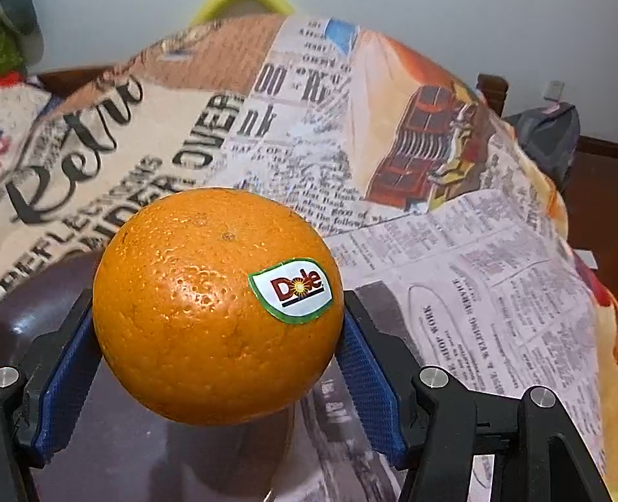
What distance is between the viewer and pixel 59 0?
1.09m

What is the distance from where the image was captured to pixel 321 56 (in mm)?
485

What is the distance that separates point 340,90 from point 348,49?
0.09m

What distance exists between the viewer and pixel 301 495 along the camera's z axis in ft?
0.53

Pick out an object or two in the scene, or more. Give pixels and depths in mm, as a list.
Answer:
- dark plate (163, 490): 154 mm
- Dole sticker (296, 291): 87 mm

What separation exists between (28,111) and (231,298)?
0.94 meters

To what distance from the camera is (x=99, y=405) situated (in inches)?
7.09

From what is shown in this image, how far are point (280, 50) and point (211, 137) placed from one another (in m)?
0.18

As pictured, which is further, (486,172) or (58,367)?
(486,172)

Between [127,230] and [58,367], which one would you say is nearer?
[58,367]

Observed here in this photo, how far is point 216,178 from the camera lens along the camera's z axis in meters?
0.35

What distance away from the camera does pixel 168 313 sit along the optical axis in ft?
0.25

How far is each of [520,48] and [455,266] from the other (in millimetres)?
1434

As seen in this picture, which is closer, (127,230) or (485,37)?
(127,230)

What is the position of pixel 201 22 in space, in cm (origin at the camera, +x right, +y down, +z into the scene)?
(-34.2, -78.7, 118.7)

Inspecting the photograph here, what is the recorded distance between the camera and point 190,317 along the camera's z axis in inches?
3.04

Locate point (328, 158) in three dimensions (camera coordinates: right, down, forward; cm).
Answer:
(1.8, -8.2, 35.6)

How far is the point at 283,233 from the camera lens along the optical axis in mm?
94
